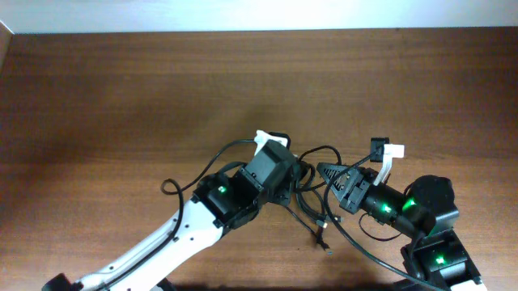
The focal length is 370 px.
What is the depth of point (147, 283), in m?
0.441
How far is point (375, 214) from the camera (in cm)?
60.3
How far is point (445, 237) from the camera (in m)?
0.565
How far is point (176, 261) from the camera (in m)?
0.471
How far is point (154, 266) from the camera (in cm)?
44.7
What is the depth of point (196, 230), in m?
0.482
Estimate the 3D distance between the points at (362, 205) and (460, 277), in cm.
17.0
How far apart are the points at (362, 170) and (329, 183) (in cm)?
6.5
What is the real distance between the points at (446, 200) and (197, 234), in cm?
34.2
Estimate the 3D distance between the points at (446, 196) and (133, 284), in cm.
42.3
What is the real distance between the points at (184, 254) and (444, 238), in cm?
39.6
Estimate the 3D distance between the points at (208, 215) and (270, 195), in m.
0.164
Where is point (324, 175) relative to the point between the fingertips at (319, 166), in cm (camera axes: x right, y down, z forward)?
0.7, 1.7, -1.0
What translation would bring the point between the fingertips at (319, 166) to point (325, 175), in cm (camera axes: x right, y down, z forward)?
0.9, 1.7, -1.2
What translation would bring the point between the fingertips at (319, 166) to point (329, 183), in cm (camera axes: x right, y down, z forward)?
1.4, 3.0, -1.7
